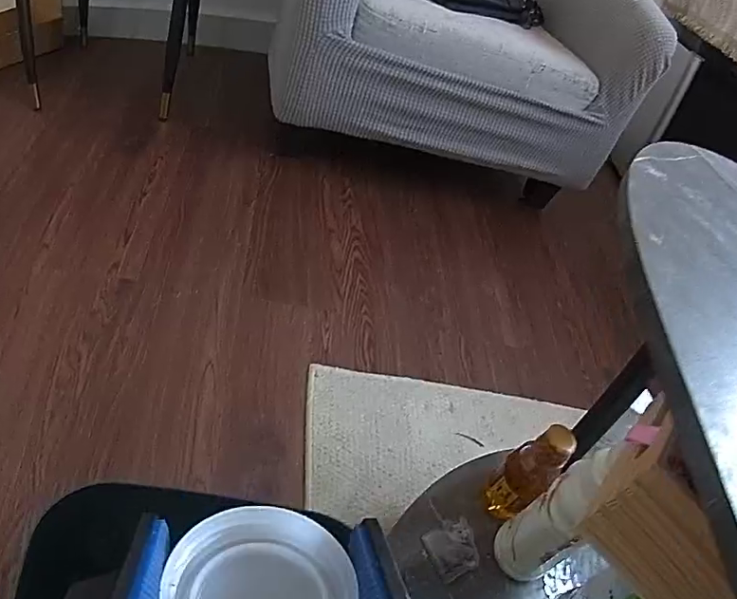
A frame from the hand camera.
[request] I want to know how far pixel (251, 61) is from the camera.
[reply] About 148.2 centimeters.
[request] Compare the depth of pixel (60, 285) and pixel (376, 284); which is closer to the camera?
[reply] Pixel (60, 285).
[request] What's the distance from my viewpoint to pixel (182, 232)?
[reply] The depth is 91.6 centimeters.
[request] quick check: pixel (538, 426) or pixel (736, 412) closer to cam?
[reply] The closer one is pixel (736, 412).
